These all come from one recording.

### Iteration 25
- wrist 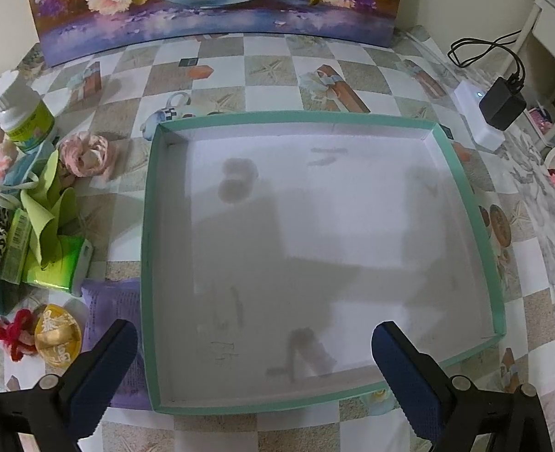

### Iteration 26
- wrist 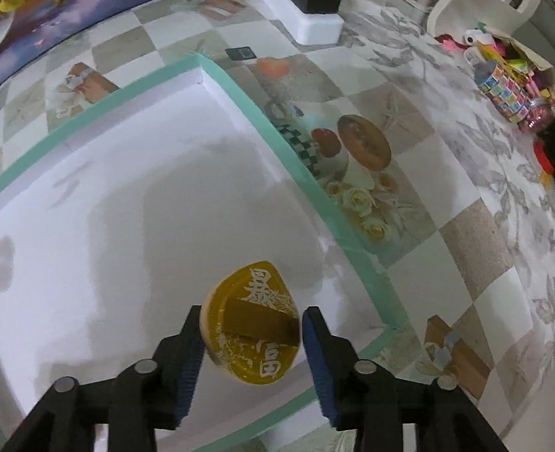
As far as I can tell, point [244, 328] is ten centimetres from the camera.

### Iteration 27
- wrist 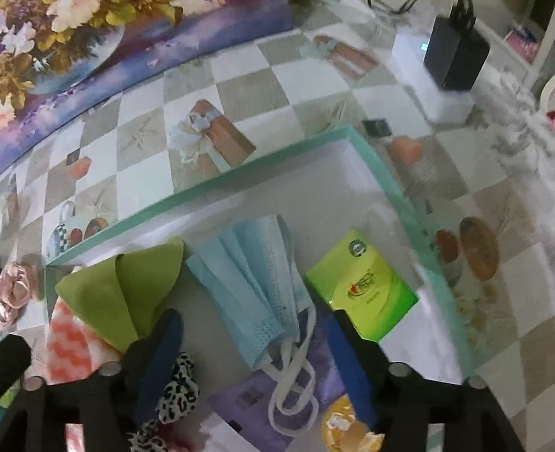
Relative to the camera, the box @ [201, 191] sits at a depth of twenty centimetres.

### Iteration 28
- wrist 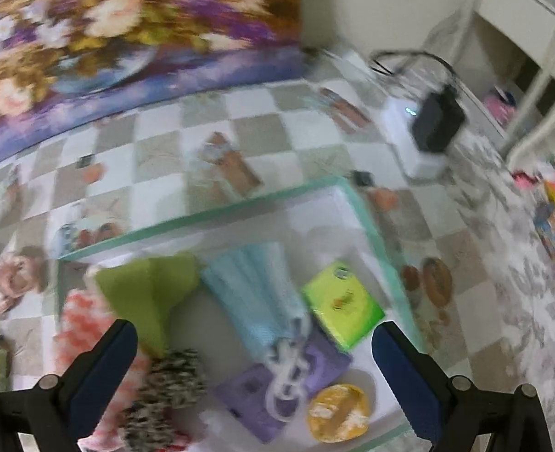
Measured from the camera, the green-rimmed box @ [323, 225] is twenty-seven centimetres away.
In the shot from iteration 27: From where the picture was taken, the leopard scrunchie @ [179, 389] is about fourteen centimetres away.
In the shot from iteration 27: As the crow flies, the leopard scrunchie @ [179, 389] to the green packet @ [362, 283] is thirteen centimetres.
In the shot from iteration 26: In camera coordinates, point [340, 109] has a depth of twenty-one centimetres.
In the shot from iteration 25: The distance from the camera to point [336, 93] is thirty centimetres.
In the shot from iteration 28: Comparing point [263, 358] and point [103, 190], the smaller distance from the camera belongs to point [263, 358].
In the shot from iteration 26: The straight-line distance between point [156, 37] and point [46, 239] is twenty-two centimetres.
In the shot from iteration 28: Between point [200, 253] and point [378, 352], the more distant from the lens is point [200, 253].
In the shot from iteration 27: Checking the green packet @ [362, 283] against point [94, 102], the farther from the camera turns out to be point [94, 102].
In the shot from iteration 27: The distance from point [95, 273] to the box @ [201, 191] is ten centimetres.
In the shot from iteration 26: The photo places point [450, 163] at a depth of twenty-one centimetres.
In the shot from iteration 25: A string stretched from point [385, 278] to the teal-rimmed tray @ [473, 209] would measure thirteen centimetres.
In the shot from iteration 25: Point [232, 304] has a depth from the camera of twenty centimetres.
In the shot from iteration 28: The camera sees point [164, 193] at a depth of twenty-eight centimetres.
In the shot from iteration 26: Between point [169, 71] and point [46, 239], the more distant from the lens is point [169, 71].
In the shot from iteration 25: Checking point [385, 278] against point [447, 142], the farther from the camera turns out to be point [447, 142].
